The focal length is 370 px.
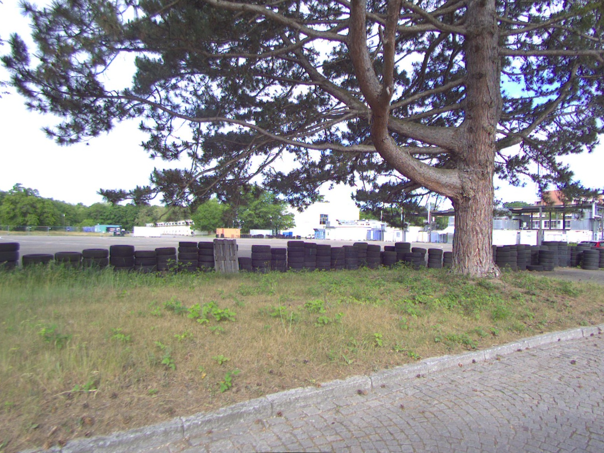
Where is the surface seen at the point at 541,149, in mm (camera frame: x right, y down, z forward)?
(8069, -2479, 12707)

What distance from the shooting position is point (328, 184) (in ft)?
47.2

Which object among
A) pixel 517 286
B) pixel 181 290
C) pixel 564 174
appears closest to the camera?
pixel 181 290

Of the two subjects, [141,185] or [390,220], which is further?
[390,220]

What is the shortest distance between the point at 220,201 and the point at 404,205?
837 cm

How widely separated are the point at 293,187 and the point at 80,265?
7802mm

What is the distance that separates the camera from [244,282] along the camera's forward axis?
761 cm

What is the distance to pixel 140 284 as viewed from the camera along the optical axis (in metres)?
7.74

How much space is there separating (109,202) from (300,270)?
5.54 metres

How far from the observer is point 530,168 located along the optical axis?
15.7 m

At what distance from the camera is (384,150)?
26.6ft

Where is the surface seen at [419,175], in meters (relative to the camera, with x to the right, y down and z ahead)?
(2.90, -1.21, 9.24)

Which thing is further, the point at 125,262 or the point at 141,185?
the point at 125,262

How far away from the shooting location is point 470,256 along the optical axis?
9.44 m

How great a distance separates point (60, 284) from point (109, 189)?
231 centimetres

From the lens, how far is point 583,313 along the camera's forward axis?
22.4 ft

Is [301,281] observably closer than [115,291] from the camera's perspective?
No

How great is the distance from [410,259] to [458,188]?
15.9 feet

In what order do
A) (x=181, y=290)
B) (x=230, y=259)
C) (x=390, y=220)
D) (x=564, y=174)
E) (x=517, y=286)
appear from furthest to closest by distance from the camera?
1. (x=390, y=220)
2. (x=564, y=174)
3. (x=230, y=259)
4. (x=517, y=286)
5. (x=181, y=290)

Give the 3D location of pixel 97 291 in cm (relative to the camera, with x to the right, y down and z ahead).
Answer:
(-371, 114, 666)

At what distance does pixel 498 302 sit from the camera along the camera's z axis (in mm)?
6937

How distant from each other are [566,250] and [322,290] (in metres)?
18.7

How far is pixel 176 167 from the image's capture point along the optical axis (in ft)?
29.4
